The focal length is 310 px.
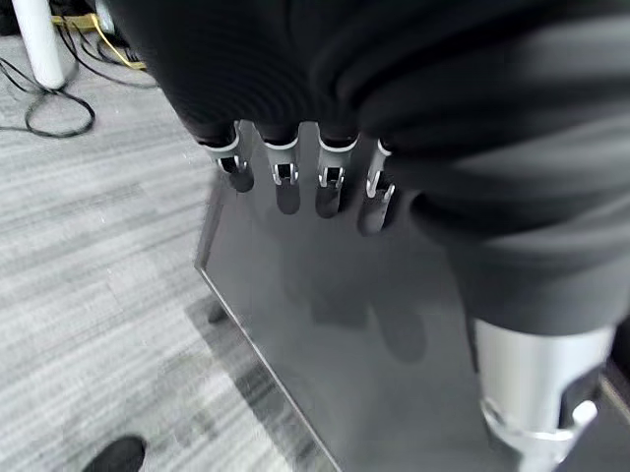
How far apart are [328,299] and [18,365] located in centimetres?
53.8

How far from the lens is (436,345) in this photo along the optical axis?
0.599 ft

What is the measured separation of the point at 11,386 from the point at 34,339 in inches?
2.84

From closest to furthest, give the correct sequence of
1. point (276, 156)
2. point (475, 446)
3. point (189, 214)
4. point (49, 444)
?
point (276, 156), point (475, 446), point (49, 444), point (189, 214)

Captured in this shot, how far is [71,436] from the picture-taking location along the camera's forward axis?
0.460 metres

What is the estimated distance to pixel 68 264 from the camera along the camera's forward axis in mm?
550

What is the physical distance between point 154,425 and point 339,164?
57.4 cm

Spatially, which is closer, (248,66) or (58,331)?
(248,66)

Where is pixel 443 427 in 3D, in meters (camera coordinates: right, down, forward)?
(0.087, 0.120, 0.211)

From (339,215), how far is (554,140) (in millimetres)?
146

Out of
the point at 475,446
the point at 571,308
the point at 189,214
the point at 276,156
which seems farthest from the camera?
the point at 189,214

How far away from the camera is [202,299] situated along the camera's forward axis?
0.630 m

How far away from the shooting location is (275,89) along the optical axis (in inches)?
2.67

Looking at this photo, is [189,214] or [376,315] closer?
[376,315]

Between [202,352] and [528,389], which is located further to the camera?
[202,352]

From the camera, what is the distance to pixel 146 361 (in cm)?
54.0

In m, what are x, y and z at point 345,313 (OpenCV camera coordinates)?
(0.020, 0.045, 0.234)

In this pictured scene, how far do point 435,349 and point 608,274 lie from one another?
5.55 inches

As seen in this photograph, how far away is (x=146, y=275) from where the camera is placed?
59.9 cm

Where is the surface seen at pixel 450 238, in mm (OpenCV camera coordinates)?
(28, -3, 65)

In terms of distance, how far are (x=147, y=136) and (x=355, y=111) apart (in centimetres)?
81.3

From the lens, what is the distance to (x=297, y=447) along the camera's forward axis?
595 millimetres

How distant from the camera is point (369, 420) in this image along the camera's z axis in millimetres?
274
